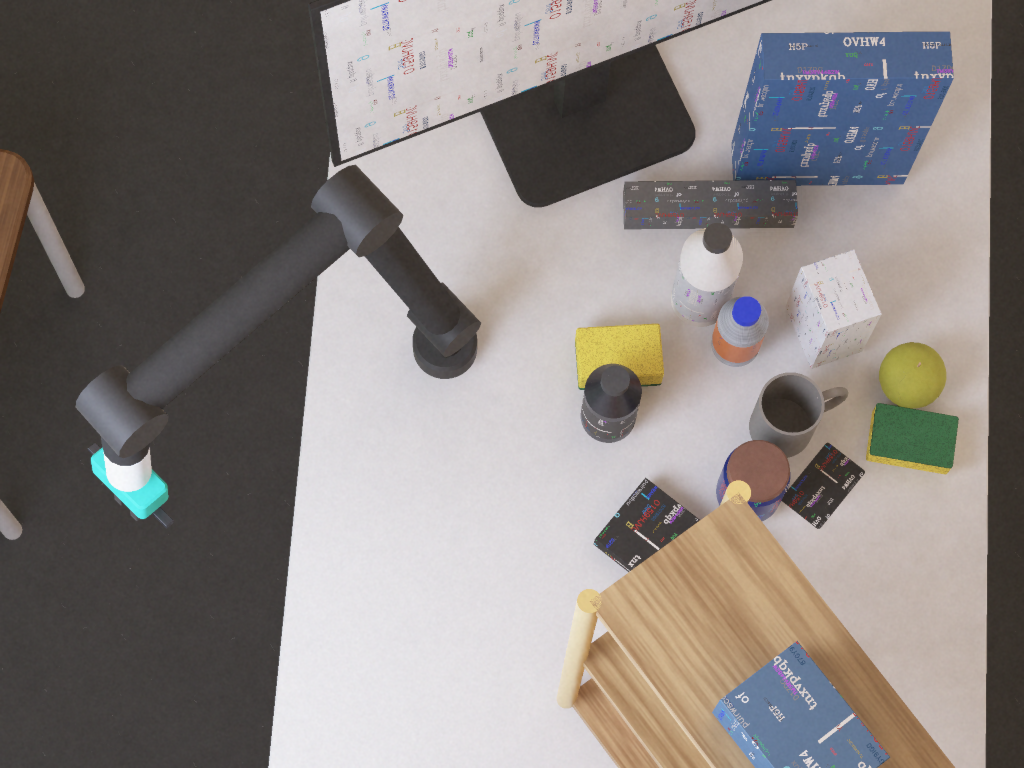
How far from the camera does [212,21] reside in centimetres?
359.8

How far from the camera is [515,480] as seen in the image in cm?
252.5

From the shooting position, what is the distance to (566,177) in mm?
2621

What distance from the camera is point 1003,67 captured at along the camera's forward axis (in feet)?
11.80

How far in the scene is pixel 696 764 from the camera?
2173mm

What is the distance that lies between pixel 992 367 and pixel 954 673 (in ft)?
3.50

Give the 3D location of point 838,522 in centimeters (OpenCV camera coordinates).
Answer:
(35.7, 15.2, 251.7)

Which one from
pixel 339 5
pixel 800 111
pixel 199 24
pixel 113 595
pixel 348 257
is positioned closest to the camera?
pixel 339 5

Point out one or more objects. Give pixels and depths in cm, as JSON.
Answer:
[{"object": "box", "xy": [832, 309], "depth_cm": 245.1}]

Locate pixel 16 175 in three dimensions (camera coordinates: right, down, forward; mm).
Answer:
(-651, -274, 3023)

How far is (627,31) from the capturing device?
2463 millimetres

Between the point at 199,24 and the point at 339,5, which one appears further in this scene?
the point at 199,24

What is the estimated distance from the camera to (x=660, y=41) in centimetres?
252.7

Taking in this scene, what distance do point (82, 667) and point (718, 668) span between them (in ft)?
5.14

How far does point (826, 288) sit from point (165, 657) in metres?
1.28

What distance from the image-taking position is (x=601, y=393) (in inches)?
95.77

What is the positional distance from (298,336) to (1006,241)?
3.565 ft

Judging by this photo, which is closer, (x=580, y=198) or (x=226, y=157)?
(x=580, y=198)
